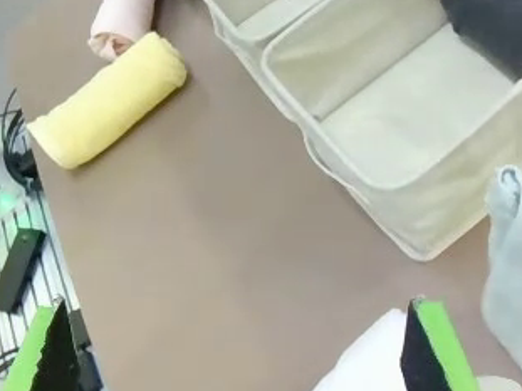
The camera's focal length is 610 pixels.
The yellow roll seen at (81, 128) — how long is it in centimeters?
approximately 21.6 cm

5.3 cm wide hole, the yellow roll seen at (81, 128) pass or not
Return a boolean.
false

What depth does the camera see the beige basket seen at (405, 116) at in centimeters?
approximately 63.5 cm

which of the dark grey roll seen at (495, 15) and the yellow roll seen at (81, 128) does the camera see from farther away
the yellow roll

